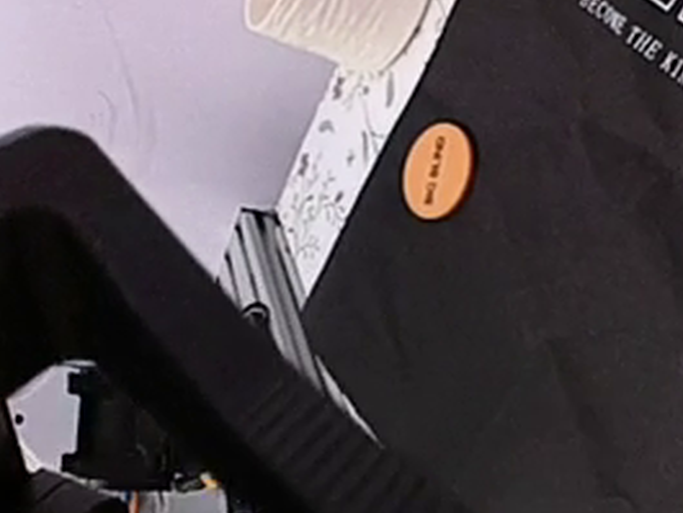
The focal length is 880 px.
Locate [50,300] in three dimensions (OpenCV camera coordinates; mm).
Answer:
(-29, 4, 86)

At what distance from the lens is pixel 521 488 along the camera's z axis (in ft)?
1.106

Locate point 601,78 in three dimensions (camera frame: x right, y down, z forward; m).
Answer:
(0.102, -0.073, 0.338)

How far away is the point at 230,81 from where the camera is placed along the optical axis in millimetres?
676

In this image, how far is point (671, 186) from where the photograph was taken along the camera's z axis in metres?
0.293

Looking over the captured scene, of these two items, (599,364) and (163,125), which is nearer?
(599,364)

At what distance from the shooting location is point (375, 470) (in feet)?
0.208

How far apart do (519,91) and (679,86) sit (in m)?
0.100

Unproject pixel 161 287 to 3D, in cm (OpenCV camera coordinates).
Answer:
(-1.6, 0.3, 7.8)

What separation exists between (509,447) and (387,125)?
9.29 inches

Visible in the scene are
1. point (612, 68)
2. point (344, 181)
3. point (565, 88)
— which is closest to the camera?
point (612, 68)

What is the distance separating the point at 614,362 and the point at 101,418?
32.4cm

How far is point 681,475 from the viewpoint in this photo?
263 millimetres

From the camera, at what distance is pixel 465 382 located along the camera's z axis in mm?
386

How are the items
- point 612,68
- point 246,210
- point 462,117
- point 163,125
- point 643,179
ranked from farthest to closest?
point 246,210, point 163,125, point 462,117, point 612,68, point 643,179

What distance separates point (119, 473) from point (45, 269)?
45.5cm

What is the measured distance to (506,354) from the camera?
14.29 inches

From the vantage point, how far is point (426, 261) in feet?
1.423

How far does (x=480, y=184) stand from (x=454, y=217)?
2.3 cm

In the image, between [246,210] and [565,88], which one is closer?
[565,88]

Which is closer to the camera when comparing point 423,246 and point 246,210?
point 423,246

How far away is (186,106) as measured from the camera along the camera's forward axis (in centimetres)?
68.0

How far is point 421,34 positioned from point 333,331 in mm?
180
